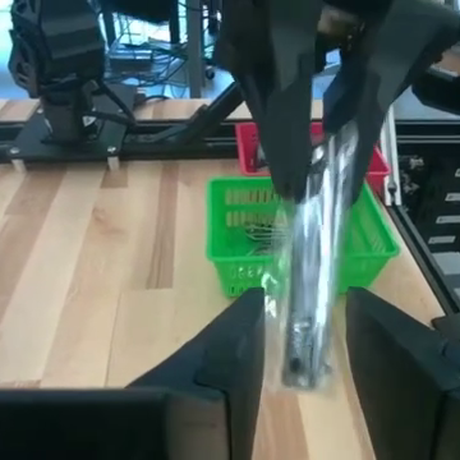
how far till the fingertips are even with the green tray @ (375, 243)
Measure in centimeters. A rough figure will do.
Approx. 24 centimeters.

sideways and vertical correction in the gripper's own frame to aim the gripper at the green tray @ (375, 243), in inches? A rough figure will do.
Move the gripper 3 inches right and 3 inches down.

